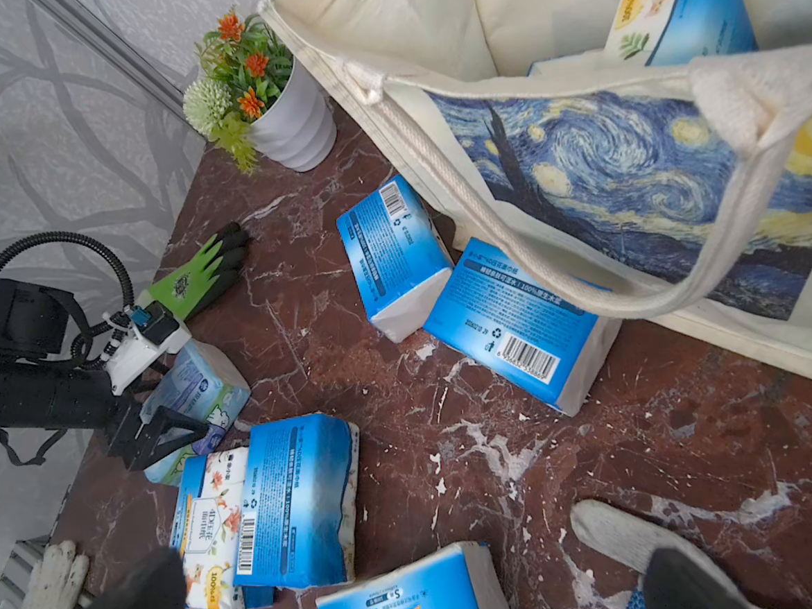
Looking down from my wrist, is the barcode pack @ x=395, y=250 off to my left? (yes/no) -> yes
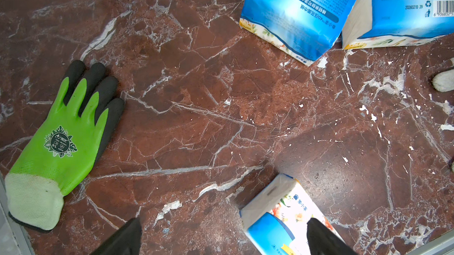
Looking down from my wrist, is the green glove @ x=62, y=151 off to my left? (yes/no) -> yes
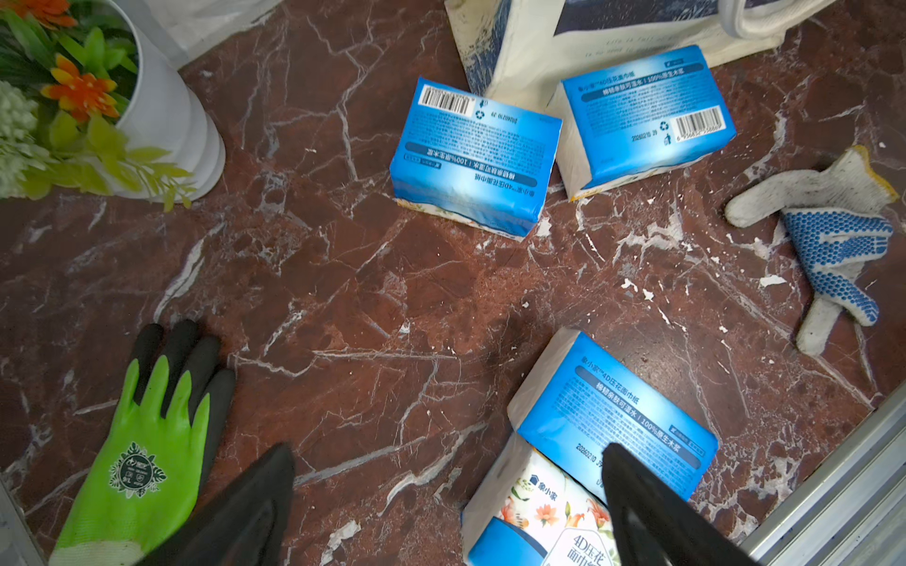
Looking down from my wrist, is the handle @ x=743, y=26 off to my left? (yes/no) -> no
